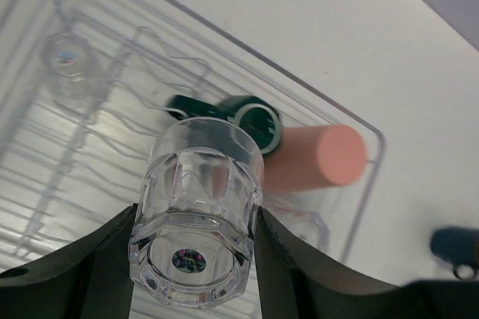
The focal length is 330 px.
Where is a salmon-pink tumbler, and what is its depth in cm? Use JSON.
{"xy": [316, 157], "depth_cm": 30.9}
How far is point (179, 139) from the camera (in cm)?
14.8
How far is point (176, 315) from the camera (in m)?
0.416
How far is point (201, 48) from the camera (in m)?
0.432
